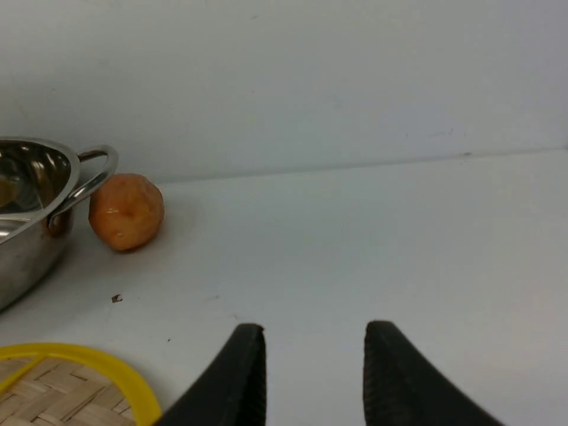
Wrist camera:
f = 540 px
Query: Is the gap between the camera and the spot at <559, 323> smaller than 140 millimetres? Answer yes or no.
Result: No
Query: Please report the distance between the lens and the spot at <82, 262>.
Result: Around 450 millimetres
Query: How much distance separates the camera from the spot at <105, 73>?
Result: Around 533 millimetres
Query: From the camera, how far is the spot at <416, 124>?
Result: Around 548 millimetres
Query: I need to know which is nearer the camera, the spot at <191, 331> or the spot at <261, 218>.
Result: The spot at <191, 331>
Query: need distance the spot at <105, 73> to the spot at <261, 218>
Result: Around 216 millimetres
Query: Compute the depth of the spot at <45, 27> in camera coordinates.
Result: Around 510 millimetres
